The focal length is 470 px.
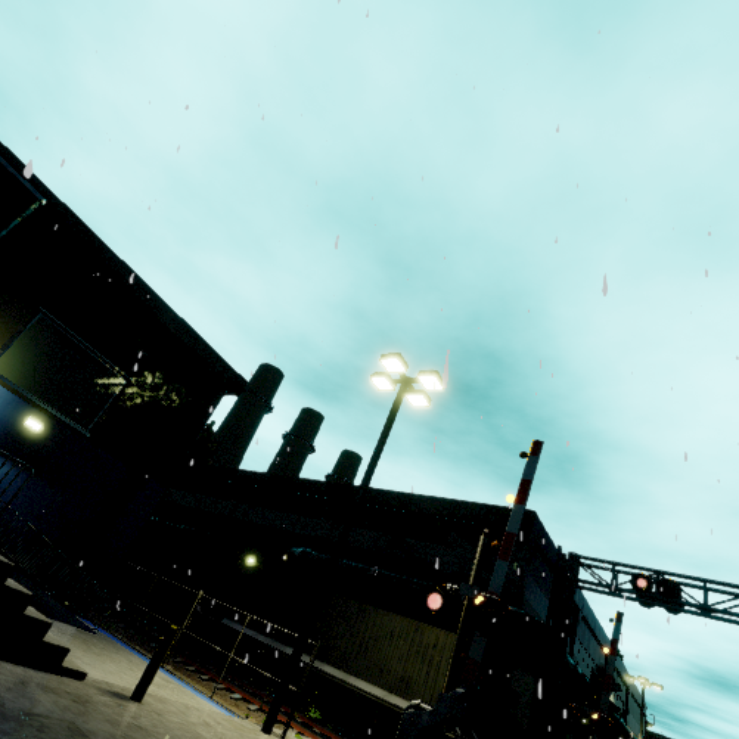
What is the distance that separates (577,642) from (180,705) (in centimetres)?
2650

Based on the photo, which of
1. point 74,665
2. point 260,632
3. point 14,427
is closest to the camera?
point 74,665

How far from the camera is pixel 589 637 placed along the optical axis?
3094 centimetres

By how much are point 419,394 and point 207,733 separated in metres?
10.2

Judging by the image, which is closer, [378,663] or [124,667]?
[124,667]

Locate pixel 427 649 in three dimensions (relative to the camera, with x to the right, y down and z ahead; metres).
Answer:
(1.96, 9.66, 15.80)

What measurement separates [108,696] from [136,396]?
508 inches

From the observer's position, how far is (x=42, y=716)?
5.10 meters

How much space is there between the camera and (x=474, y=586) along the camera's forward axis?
30.7 feet

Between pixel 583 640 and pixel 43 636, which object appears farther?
pixel 583 640

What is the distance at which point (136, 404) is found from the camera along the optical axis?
1823 cm

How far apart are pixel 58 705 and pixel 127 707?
5.55 ft

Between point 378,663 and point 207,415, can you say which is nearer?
point 378,663

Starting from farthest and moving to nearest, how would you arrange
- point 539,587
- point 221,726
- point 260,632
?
point 539,587
point 260,632
point 221,726

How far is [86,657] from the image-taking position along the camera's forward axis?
32.0 ft

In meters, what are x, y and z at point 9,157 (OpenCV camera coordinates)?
(-11.08, -6.46, 14.49)

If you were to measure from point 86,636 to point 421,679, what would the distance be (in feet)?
33.9

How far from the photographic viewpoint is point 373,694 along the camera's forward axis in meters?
15.5

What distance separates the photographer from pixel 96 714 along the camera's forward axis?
19.7 ft

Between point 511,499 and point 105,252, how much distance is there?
51.2ft

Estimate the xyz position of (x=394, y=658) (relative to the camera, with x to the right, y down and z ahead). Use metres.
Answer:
(0.87, 10.19, 16.12)

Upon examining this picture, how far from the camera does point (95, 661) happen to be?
383 inches

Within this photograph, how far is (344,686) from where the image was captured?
1619 cm
